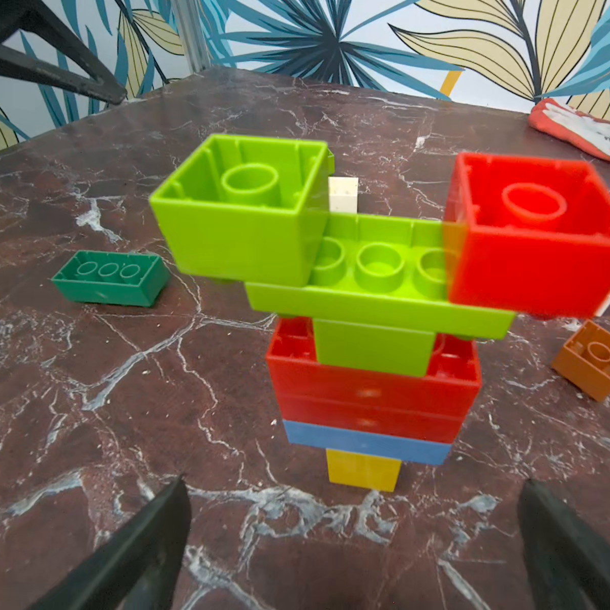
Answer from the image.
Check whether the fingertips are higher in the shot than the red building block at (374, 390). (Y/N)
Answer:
N
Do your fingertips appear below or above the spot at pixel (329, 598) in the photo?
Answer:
above
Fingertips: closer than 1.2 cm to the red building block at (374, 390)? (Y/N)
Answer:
N
